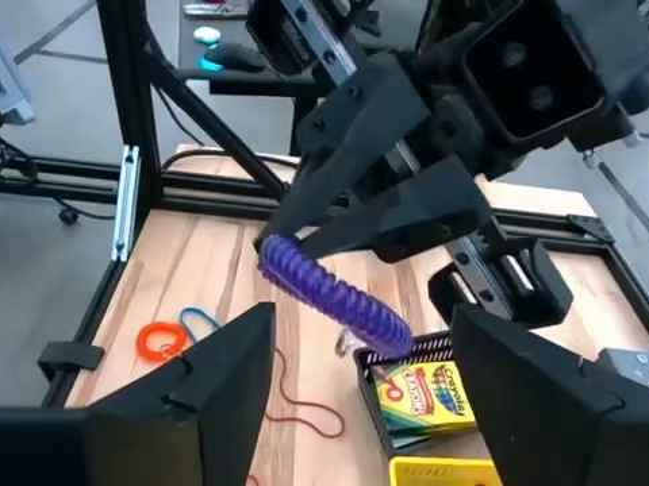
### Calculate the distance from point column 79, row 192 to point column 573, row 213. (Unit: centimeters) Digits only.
80

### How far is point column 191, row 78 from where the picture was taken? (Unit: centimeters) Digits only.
86

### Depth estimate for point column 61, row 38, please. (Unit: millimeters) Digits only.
2948

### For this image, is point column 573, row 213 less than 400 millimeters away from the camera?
no

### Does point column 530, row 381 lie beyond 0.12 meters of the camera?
no

